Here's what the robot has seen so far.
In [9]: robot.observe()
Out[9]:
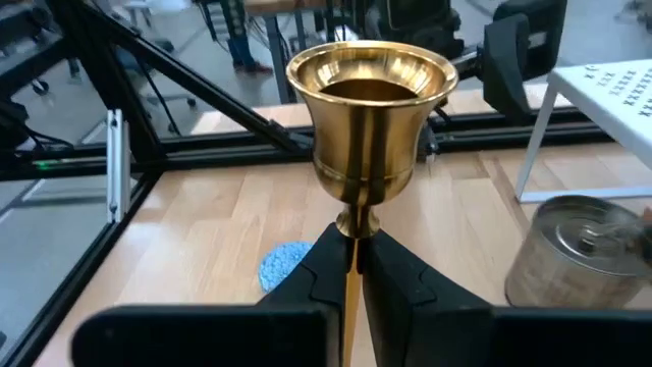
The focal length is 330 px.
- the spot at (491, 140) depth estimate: 44.7 cm.
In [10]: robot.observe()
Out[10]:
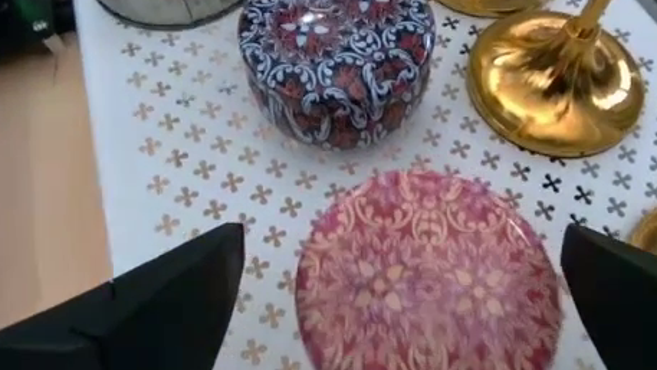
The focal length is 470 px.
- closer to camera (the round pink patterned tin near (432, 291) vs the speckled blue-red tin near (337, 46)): The round pink patterned tin.
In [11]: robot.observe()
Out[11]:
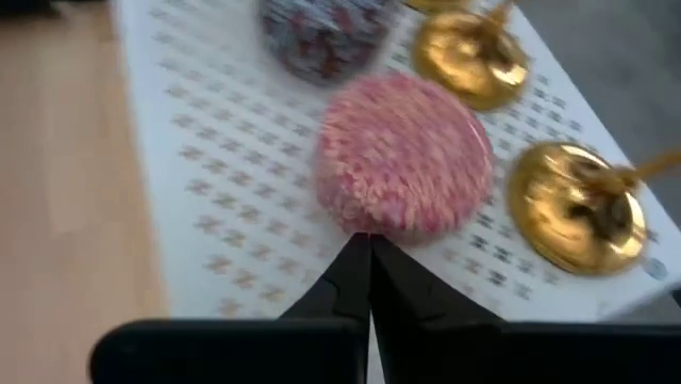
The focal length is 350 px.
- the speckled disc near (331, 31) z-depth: 14.1 cm.
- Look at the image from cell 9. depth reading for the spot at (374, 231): 9.5 cm.
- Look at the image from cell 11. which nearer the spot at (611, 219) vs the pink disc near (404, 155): The pink disc near (404, 155).
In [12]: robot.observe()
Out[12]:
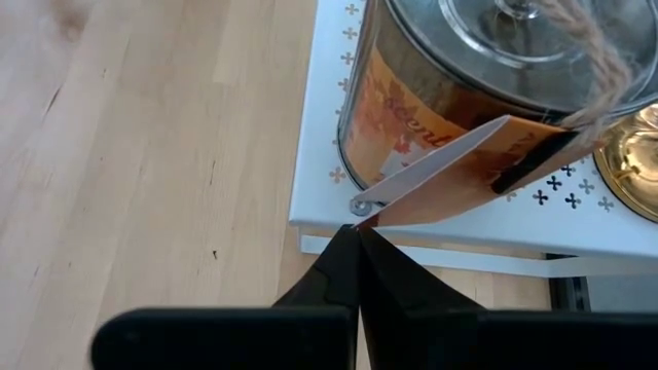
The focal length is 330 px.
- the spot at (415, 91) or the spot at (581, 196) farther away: The spot at (581, 196).
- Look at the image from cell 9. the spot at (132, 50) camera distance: 39.8 cm.
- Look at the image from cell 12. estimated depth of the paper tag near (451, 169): 8.1 cm.
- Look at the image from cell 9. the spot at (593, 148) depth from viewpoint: 43.2 cm.
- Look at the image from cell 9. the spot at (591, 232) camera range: 22.7 cm.
